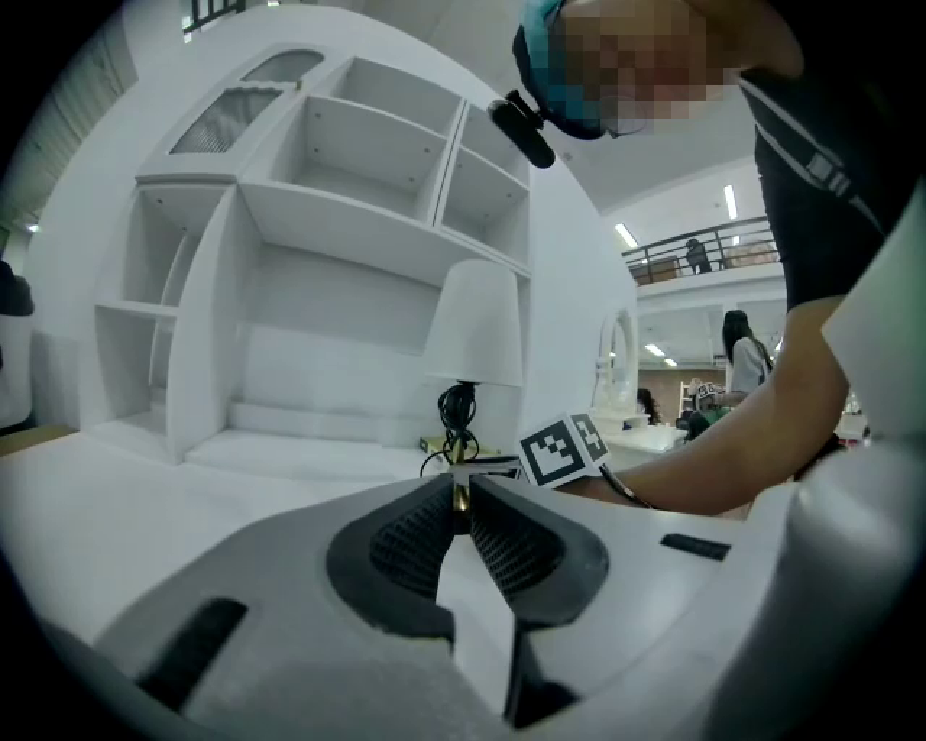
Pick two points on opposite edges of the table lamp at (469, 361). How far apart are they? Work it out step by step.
Physical size ≈ 12.5 cm
Endpoints: (424, 361), (521, 361)
Apparent size = 521 - 424 = 97 px
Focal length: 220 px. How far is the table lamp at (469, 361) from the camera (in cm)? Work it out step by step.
Depth = focal length · physical size / apparent size = 220 · 12.5 / 97 = 28.4 cm
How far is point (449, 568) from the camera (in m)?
0.198
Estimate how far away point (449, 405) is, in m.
0.306
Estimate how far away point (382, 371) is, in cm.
59.0
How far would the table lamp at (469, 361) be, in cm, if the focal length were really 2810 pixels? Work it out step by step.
Depth = focal length · physical size / apparent size = 2810 · 12.5 / 97 = 362.1 cm
